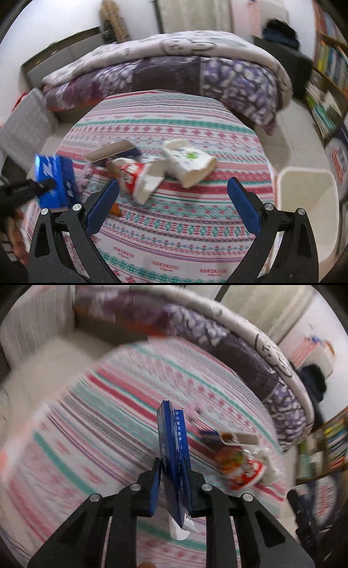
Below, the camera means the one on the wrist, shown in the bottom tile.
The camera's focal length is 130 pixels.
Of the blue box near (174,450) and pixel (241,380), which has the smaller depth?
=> The blue box near (174,450).
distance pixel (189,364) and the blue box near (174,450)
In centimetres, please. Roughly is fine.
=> About 29 centimetres.
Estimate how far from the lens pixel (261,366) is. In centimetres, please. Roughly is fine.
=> About 36 centimetres.
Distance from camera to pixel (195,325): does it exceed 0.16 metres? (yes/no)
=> Yes.
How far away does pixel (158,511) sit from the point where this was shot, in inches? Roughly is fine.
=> About 7 inches.
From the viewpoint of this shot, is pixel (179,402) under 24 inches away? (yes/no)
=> Yes.
